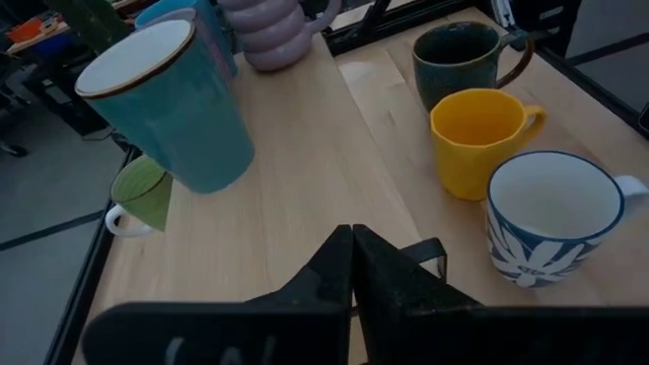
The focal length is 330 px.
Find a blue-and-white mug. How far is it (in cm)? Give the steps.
Pixel: (560, 203)
Edge pixels: (507, 161), (592, 250)
Size in the image = √((592 − 507)² + (250 − 161)²) = 123 px
True size ≈ 8.7 cm
Distance = focal length × true size / size in the image = 330 × 8.7 / 123 = 23.3 cm
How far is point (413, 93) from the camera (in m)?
0.532
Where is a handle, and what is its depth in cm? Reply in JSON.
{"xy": [116, 212], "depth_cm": 41.6}
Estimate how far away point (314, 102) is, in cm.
33.3
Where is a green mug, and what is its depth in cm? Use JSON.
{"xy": [140, 189], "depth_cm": 41.8}
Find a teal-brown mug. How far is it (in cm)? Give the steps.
Pixel: (458, 49)
Edge pixels: (416, 74), (528, 37)
Size in the image = √((528 − 416)² + (74 − 37)²) = 118 px
True size ≈ 14.0 cm
Distance = focal length × true size / size in the image = 330 × 14.0 / 118 = 39.2 cm
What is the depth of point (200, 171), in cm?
27.3
